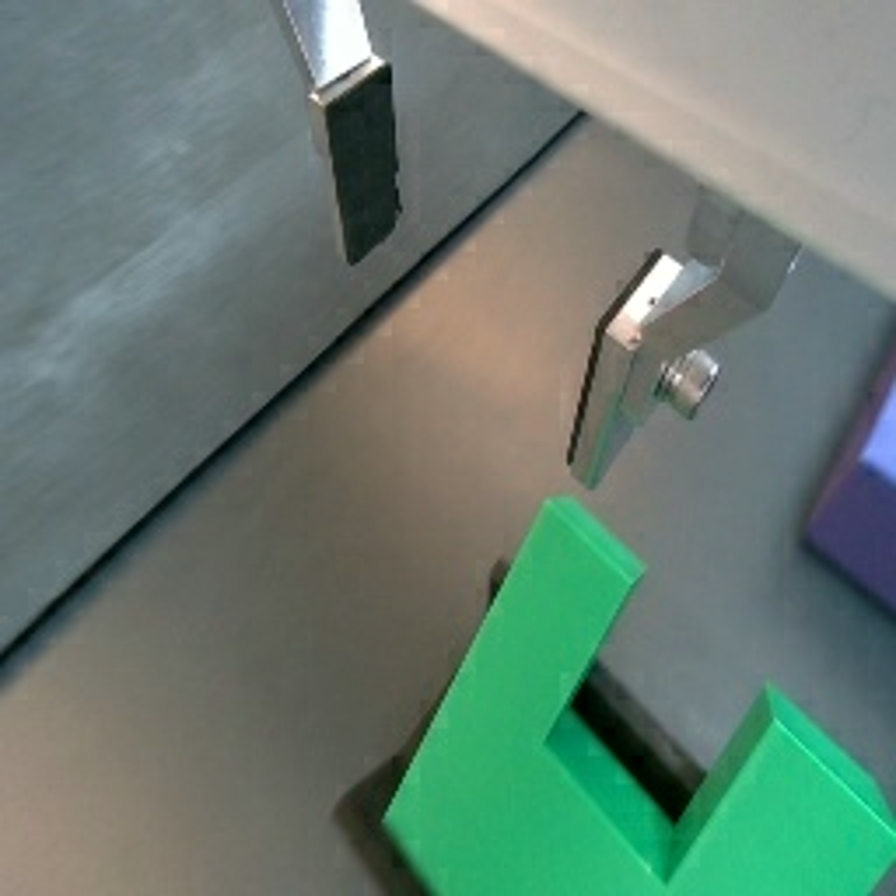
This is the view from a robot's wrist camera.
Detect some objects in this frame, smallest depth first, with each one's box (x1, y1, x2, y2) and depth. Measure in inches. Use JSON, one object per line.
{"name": "green U-shaped block", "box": [385, 497, 896, 896], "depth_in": 6.4}
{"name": "purple block", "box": [808, 357, 896, 609], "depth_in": 8.9}

